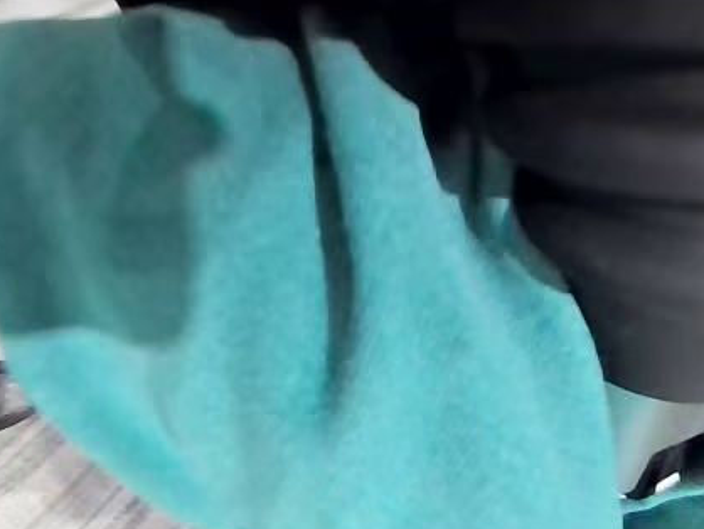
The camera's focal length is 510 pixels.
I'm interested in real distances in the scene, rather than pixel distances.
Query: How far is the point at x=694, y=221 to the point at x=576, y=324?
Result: about 1.7 centimetres
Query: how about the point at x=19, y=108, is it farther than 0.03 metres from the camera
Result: yes
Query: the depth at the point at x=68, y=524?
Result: about 53.8 centimetres
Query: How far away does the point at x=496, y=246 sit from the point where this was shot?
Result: about 5.9 centimetres
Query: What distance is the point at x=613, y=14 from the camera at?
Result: about 4.1 centimetres
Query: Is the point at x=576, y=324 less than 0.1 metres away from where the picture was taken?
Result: yes
